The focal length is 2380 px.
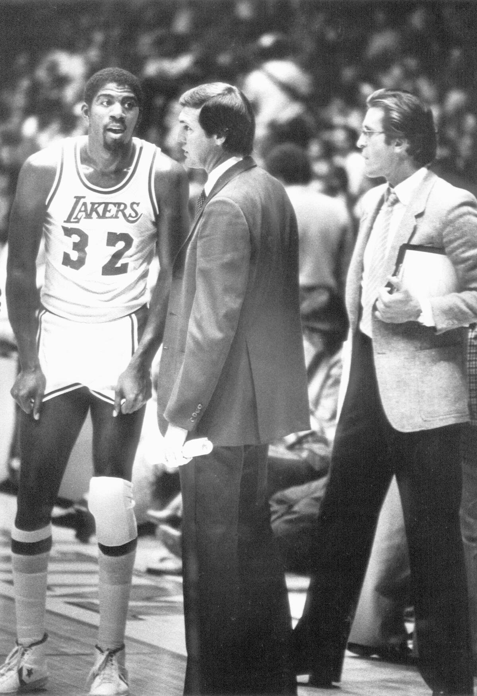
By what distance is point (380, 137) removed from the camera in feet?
22.7

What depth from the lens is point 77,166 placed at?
693 centimetres

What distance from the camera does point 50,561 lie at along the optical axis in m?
9.91

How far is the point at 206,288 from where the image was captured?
20.4 ft

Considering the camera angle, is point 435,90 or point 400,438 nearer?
point 400,438

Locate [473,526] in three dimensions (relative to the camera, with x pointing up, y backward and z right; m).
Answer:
(-0.59, -7.92, 0.78)

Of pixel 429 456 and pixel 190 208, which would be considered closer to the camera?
pixel 429 456

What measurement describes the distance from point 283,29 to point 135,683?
10.2 feet

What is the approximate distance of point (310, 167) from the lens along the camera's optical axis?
9.95 m

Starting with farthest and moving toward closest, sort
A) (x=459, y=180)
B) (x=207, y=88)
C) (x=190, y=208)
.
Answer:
(x=190, y=208)
(x=459, y=180)
(x=207, y=88)

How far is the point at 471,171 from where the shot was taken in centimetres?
795

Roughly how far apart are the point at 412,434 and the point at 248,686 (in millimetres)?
853

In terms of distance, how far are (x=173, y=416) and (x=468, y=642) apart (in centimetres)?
113

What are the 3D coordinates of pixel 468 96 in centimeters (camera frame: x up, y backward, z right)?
(85, -804, 78)

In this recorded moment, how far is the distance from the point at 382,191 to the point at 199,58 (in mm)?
2172

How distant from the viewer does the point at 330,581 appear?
7289 millimetres

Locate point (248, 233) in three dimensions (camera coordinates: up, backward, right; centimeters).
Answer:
(30, -627, 3)

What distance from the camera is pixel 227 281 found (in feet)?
20.3

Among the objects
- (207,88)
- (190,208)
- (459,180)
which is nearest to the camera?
(207,88)

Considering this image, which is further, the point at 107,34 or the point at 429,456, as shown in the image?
the point at 107,34

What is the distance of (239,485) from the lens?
651 centimetres

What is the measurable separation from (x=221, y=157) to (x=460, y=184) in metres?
1.24

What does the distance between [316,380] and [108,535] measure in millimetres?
3715
